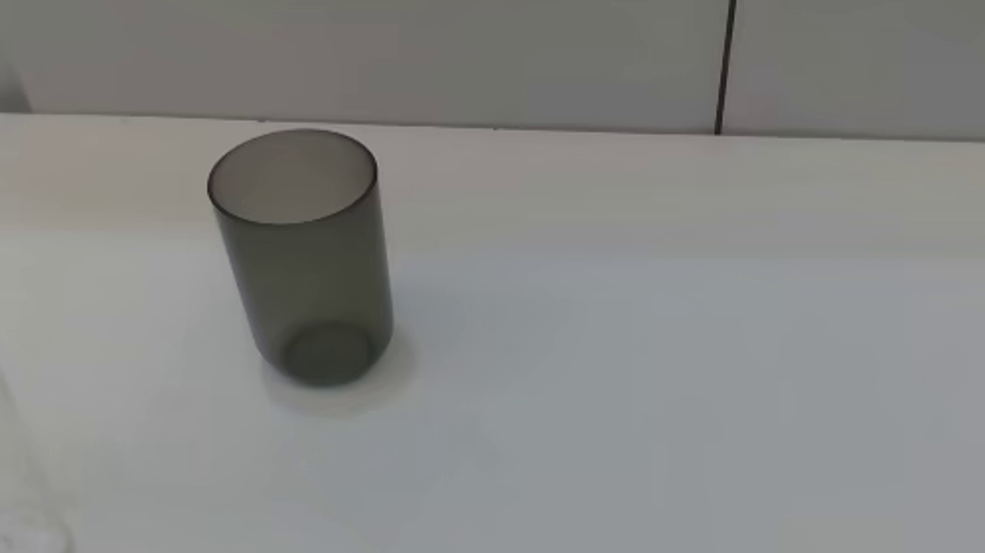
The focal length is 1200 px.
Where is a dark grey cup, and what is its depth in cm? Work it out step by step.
Location: (295, 194)
Edge pixels: (288, 131), (314, 384)
Apparent size = √((314 − 288)² + (384 − 131)²) = 254 px
Actual size ≈ 10.6 cm
Depth = focal length × actual size ÷ apparent size = 1200 × 10.6 ÷ 254 = 50.1 cm
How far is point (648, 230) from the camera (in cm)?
59.4
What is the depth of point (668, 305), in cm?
55.6
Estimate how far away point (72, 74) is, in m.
0.657
